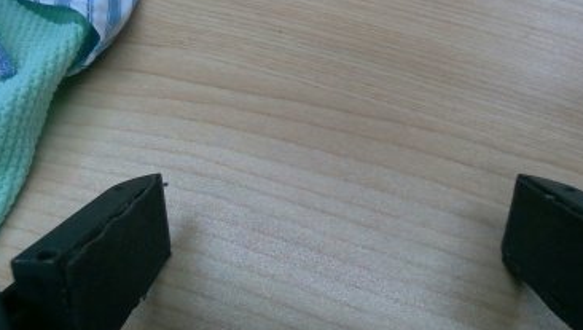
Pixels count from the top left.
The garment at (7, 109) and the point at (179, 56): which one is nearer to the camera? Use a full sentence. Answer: Out of the garment at (7, 109) and the point at (179, 56), closest to the camera is the garment at (7, 109).
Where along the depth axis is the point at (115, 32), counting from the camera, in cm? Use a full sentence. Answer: Measured from the camera, the point at (115, 32) is 12.4 cm away.
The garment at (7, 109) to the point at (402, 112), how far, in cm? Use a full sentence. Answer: Measured in 3D, the distance from the garment at (7, 109) to the point at (402, 112) is 11.9 cm.
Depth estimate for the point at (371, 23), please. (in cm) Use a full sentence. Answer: Seen from the camera, the point at (371, 23) lies at a depth of 13.2 cm.
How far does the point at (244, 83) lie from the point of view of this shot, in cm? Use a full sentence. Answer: Along the camera's viewing axis, the point at (244, 83) is 12.0 cm out.
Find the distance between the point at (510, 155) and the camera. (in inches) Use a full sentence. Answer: From the lens, the point at (510, 155) is about 4.1 in away.
